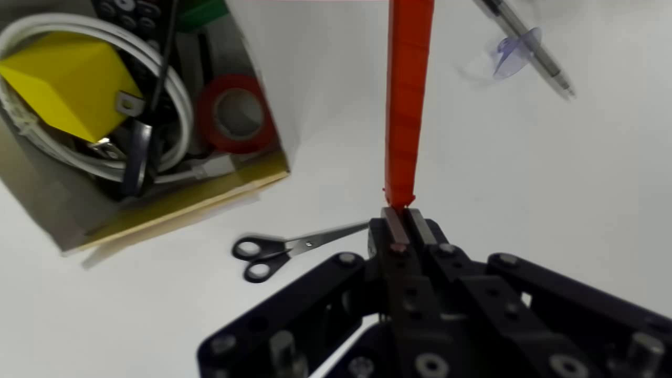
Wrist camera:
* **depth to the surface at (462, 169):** 13.5 in
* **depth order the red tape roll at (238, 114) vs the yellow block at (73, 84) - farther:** The red tape roll
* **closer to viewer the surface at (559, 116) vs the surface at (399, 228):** The surface at (399, 228)
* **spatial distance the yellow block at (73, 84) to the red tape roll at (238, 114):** 4.8 in
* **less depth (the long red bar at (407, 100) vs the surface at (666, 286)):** The long red bar at (407, 100)
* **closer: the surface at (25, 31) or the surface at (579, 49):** The surface at (25, 31)
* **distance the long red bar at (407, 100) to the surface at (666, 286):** 17.3 in
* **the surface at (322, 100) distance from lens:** 12.6 in
